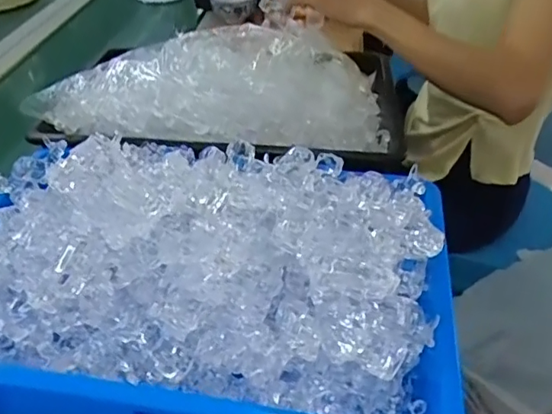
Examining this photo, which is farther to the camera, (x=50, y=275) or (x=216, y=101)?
(x=216, y=101)

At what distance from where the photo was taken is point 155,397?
33.5cm

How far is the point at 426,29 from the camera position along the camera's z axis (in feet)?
2.10

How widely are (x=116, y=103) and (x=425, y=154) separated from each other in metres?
0.59

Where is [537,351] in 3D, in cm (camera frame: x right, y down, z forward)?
(45.8, 25.5, 93.1)

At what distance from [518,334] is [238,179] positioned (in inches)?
27.28

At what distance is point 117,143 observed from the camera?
17.71 inches

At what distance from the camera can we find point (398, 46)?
0.73 m

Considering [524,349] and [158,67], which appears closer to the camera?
[158,67]

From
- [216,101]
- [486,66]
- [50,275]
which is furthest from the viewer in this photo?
[486,66]

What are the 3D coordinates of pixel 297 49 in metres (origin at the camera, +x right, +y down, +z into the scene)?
(0.025, -0.181, 0.607)

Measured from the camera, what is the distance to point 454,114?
86.3 cm

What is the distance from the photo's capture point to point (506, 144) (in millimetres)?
839

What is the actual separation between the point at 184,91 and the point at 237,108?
2.23 inches

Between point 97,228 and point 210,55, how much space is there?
0.26 m

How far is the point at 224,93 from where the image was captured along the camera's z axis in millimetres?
539

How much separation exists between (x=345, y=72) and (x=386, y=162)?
0.13 m

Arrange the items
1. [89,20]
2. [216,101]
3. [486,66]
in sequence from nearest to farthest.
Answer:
[216,101], [486,66], [89,20]

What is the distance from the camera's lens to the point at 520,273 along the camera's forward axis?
0.90m

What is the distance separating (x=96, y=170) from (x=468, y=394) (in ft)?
2.43

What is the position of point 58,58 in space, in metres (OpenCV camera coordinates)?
(-0.599, -0.410, 1.462)

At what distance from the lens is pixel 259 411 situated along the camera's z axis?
33.1cm

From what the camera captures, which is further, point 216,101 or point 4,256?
point 216,101
